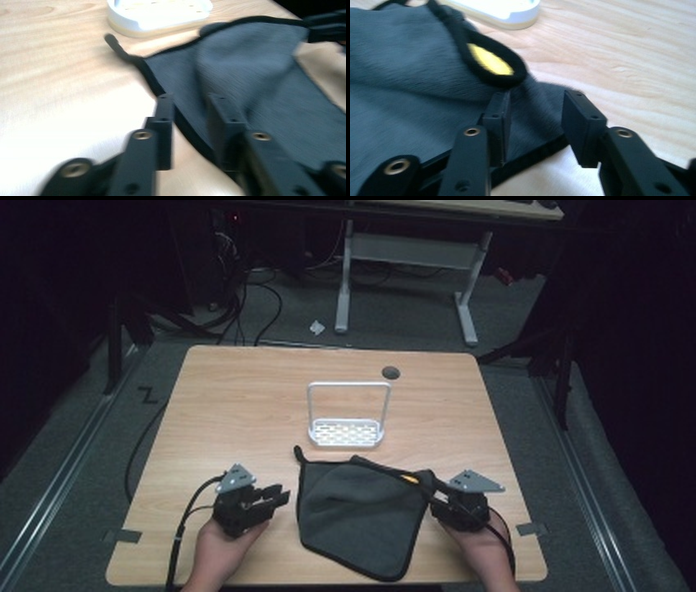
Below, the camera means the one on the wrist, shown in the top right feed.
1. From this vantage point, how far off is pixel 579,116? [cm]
About 8.0 cm from the camera.
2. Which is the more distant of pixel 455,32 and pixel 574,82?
Looks like pixel 574,82.
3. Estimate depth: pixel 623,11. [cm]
Pixel 623,11 sits about 25.9 cm away.
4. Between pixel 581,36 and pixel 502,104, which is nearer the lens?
It's pixel 502,104.
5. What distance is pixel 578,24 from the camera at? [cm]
Close to 23.7 cm.
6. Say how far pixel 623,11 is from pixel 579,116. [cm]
approx 25.5 cm
